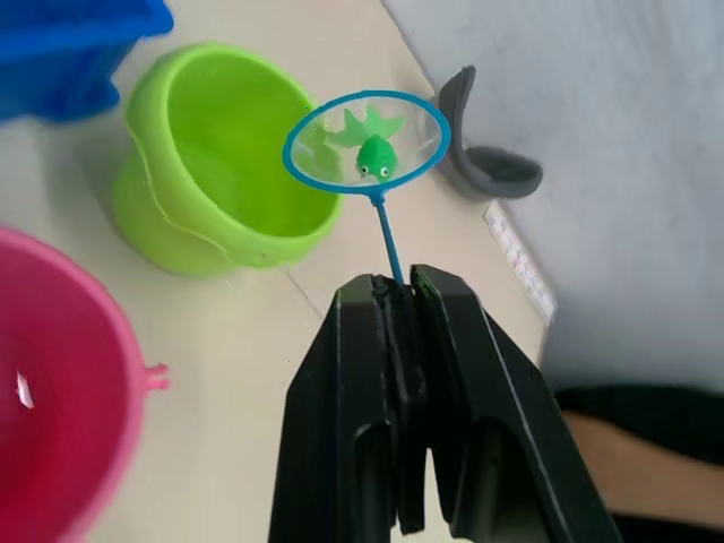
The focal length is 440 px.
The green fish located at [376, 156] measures 17mm across.
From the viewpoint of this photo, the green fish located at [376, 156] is 191mm away.
